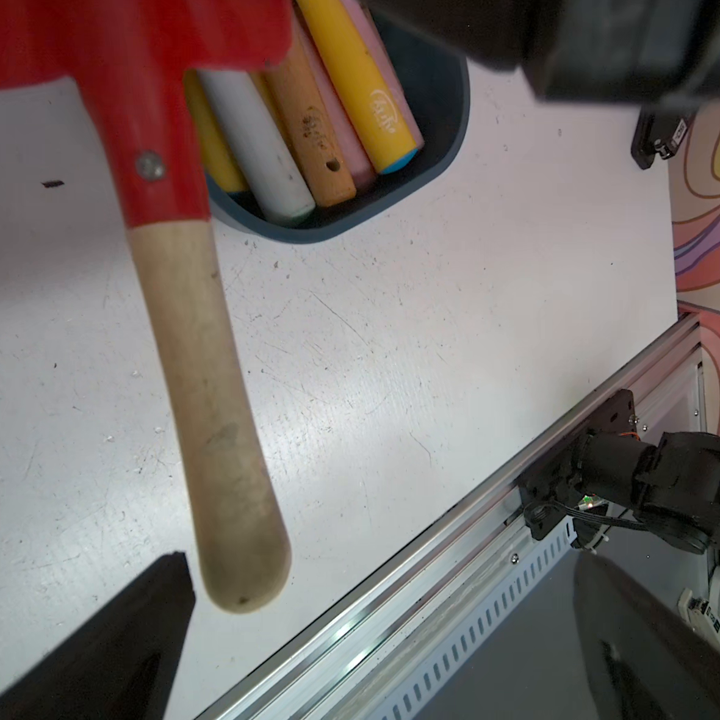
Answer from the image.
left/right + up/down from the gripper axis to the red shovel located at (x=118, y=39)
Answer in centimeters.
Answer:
Go 5.1 cm to the left and 10.2 cm up.
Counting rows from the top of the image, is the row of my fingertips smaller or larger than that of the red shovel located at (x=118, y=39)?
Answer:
The row number is larger for the fingertips.
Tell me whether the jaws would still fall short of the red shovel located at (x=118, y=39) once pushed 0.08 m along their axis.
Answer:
no
